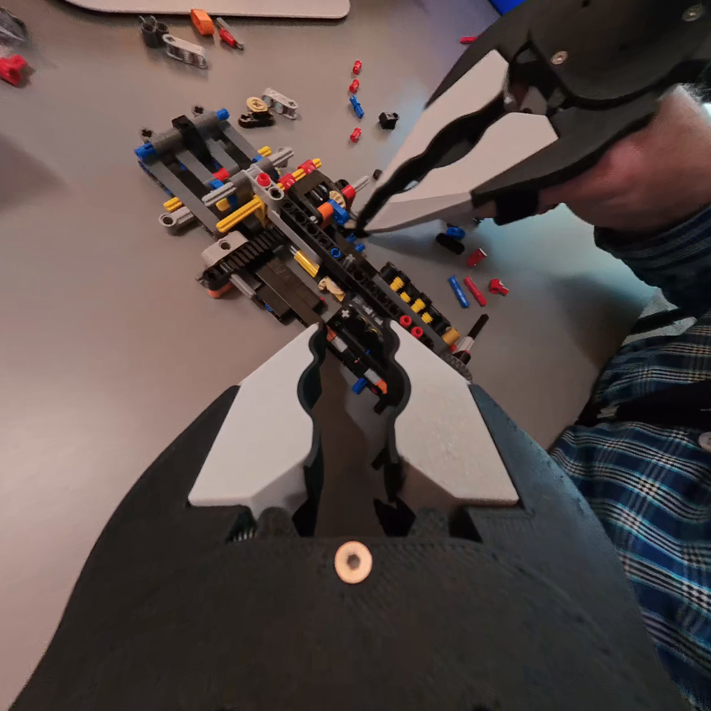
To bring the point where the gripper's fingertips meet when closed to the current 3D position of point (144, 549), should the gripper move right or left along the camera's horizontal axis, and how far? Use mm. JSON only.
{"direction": "left", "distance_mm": 39}

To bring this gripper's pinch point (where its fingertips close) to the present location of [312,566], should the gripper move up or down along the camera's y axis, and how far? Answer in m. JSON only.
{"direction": "down", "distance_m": 0.050}

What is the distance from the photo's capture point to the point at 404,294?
0.535 feet

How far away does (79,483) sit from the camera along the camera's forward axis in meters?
0.12

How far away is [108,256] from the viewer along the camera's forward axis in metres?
0.14

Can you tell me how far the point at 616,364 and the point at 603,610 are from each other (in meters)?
0.26

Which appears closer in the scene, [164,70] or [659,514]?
[659,514]

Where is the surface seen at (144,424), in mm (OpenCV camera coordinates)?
(-91, 30, 129)

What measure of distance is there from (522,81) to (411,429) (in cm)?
19.1

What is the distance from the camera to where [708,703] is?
0.375 ft

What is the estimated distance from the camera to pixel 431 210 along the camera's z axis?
0.539ft

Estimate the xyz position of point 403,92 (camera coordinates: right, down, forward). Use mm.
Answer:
(41, -230, 260)

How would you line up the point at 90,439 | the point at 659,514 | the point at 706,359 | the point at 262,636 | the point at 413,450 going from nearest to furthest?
the point at 262,636, the point at 413,450, the point at 90,439, the point at 659,514, the point at 706,359

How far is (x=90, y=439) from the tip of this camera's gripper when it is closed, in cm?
12.2

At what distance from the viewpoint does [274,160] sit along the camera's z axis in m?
0.17

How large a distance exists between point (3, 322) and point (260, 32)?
257mm

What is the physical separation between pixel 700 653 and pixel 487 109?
0.836 feet

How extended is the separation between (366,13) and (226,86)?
185 mm

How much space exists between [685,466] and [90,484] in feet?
0.89

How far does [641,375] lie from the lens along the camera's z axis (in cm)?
19.9

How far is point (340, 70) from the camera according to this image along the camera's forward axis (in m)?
0.24

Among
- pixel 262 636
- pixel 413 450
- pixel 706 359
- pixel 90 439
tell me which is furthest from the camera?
pixel 706 359

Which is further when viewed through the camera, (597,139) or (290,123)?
(290,123)

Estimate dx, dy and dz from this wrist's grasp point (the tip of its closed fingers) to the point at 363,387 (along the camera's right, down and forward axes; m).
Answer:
(0.004, 0.033, 0.012)

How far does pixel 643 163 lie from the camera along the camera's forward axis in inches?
5.98

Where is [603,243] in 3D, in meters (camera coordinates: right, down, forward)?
(0.184, -0.084, 0.222)

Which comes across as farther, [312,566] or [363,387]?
[363,387]
